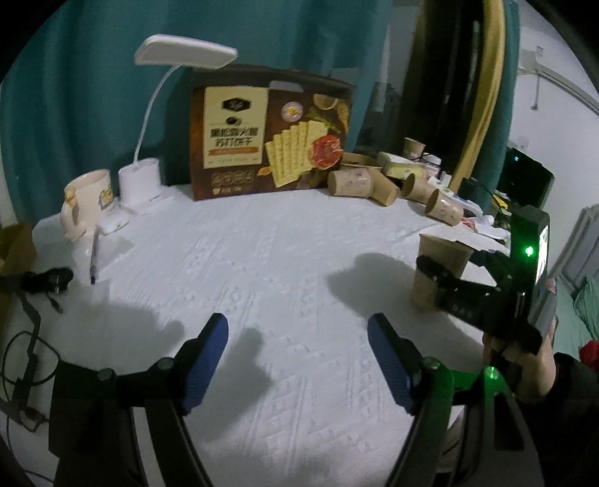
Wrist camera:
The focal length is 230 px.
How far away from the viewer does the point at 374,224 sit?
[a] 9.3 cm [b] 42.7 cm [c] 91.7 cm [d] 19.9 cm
[b]
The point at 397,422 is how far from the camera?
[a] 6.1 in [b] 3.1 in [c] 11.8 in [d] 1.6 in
[a]
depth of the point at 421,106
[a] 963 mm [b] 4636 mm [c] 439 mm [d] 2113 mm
[a]
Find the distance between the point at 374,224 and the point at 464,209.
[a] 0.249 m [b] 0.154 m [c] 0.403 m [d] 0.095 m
[c]
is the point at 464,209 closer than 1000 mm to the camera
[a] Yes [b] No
[a]
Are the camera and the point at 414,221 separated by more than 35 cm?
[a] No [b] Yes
[b]
